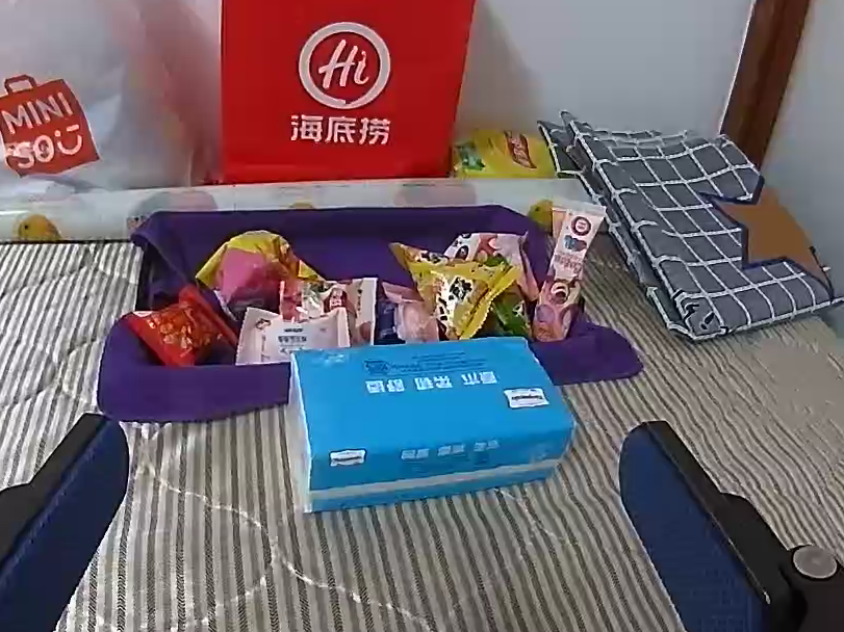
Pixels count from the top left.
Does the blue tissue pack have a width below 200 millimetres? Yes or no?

yes

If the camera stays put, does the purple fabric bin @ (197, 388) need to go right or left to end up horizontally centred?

right

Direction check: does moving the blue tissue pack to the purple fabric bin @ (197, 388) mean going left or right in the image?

left

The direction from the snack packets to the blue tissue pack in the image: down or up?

down

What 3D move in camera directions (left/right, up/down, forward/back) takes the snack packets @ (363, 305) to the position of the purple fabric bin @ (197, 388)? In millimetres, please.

104 to the left, then 46 down, then 84 back

